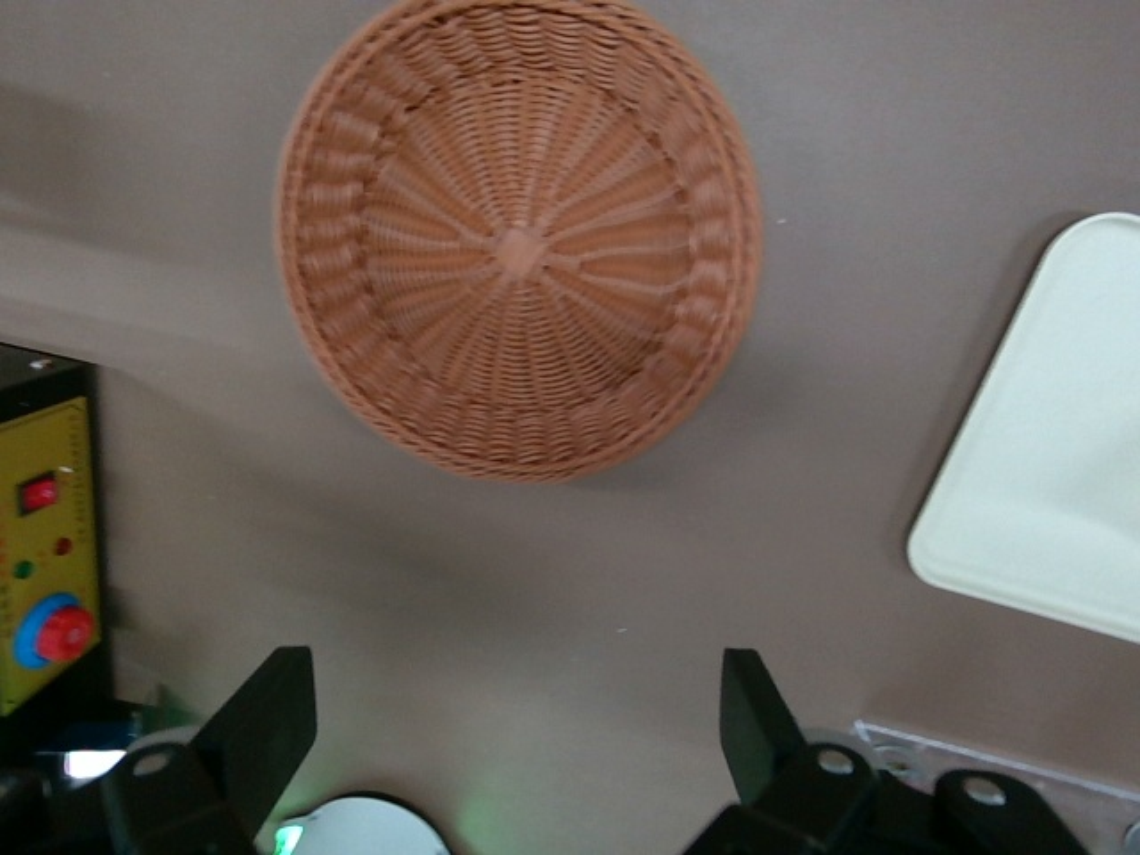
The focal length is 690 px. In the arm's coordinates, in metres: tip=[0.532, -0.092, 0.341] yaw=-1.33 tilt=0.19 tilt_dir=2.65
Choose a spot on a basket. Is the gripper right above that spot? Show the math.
Basket: at (521, 205)
Spot straight below the gripper: (614, 371)
Offset right in the image ≈ -0.061 m
Offset up in the image ≈ 0.108 m
Image right, in the arm's axes = (cos(yaw), sin(yaw)) = (cos(-1.33), sin(-1.33)) = (0.238, -0.971)
Image up, in the arm's axes = (-sin(yaw), cos(yaw)) = (0.971, 0.238)
Move = offset right * image right + offset up * image up = -0.061 * (0.238, -0.971) + 0.108 * (0.971, 0.238) = (0.090, 0.085) m
New position = tip + move = (0.532, -0.092) + (0.090, 0.085) = (0.622, -0.007) m
Distance to move = sqrt(0.090^2 + 0.085^2) = 0.124 m
Lined up (within 0.02 m)? 0.124 >= 0.02, so no
